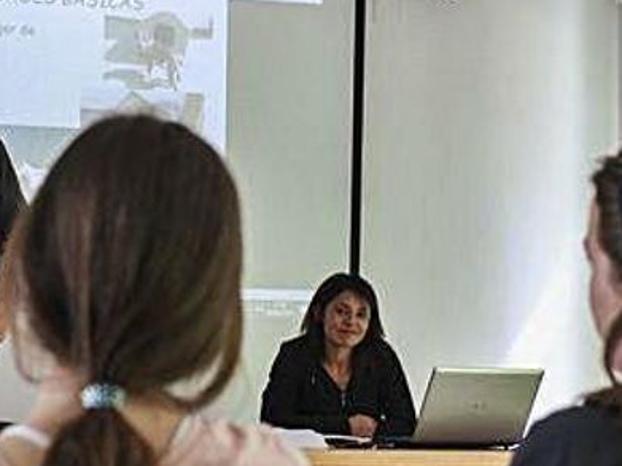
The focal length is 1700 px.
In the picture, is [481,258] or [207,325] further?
[481,258]

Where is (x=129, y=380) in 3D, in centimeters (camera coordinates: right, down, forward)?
(-14, 11, 128)

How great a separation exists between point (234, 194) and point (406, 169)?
4.88m

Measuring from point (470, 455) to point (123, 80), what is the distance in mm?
2243

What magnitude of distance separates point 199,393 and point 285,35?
4.75 metres

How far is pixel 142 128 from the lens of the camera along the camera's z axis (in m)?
1.32

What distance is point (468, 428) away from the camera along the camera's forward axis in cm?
430

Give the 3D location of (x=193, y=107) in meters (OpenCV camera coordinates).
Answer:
(-0.41, -0.43, 5.85)

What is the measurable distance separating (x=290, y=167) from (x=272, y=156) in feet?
0.26

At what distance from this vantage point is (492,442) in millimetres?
4340

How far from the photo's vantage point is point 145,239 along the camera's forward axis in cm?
127

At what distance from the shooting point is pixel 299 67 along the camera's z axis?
6016mm

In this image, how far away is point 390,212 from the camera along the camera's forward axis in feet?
20.3

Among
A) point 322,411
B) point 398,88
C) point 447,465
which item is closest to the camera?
point 447,465

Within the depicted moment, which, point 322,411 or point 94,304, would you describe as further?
point 322,411

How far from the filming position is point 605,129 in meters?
6.54

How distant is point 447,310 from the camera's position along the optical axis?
20.5ft

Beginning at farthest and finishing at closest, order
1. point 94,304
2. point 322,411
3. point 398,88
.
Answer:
point 398,88
point 322,411
point 94,304

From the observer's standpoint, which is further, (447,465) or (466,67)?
(466,67)

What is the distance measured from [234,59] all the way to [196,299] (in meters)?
4.67

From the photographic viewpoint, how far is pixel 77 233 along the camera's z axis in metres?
1.27

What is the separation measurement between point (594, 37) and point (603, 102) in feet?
0.82

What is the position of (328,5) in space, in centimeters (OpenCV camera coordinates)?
(6, -81, 608)
